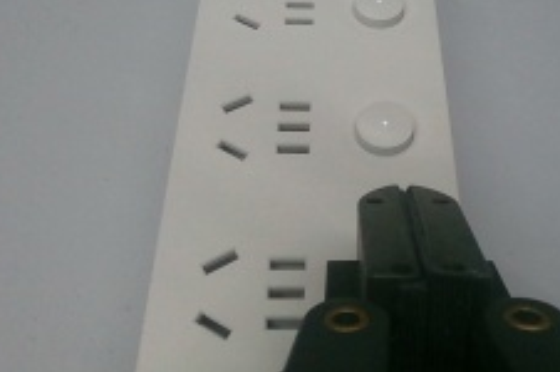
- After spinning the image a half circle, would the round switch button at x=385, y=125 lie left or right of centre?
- left
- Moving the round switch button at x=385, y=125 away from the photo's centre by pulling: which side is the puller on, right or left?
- right
